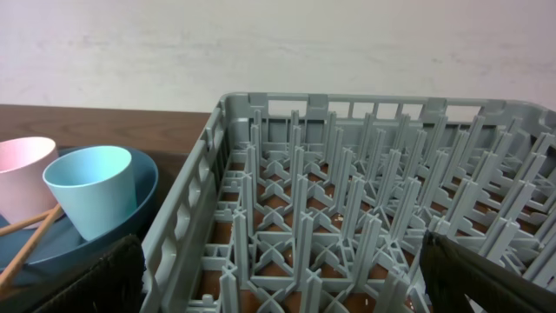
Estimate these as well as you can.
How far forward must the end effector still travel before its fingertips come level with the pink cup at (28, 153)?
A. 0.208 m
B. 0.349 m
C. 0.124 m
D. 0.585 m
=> A
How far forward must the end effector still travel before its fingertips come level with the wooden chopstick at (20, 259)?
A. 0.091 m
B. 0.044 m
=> A
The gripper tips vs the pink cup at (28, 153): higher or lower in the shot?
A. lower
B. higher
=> A
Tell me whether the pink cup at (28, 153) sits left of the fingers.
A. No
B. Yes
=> B
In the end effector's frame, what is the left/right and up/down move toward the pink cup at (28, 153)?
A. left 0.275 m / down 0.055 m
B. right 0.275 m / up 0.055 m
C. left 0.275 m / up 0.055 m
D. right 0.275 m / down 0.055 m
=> A
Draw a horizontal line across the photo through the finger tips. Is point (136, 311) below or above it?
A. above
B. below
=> B
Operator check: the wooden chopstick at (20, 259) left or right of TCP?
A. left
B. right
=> A
